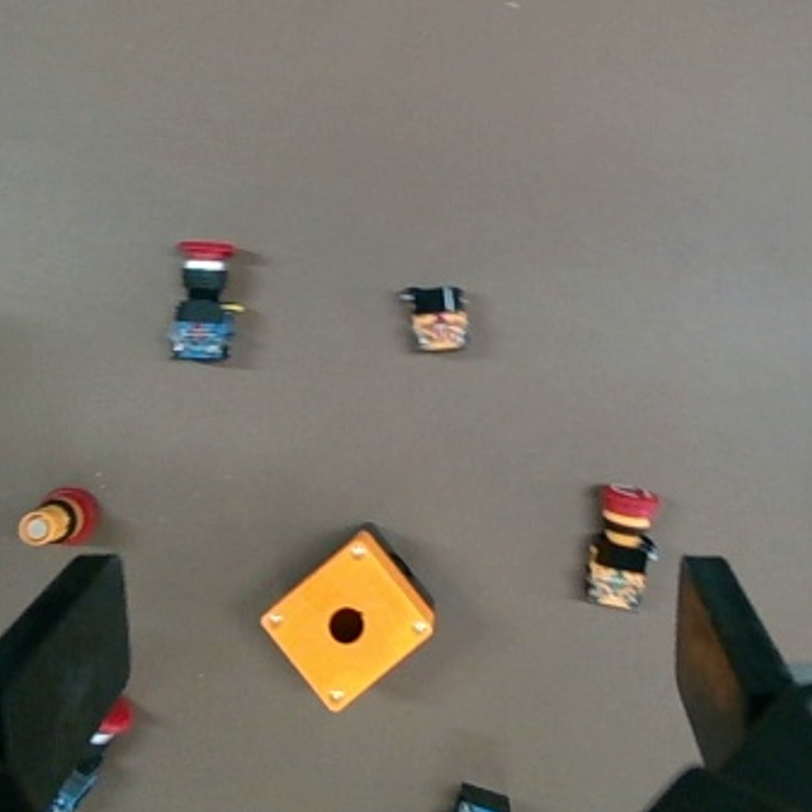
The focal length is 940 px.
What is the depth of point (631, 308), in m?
0.64
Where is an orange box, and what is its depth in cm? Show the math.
Position in the image: (354, 619)
Opposite edges: (314, 573), (393, 668)
Apparent size = sqrt((393 - 314)^2 + (668 - 573)^2) = 124 px
Actual size: about 7.3 cm
Depth = focal length * actual size / apparent size = 940 * 7.3 / 124 = 55.3 cm
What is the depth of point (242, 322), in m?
0.64
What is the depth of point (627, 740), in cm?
61.6
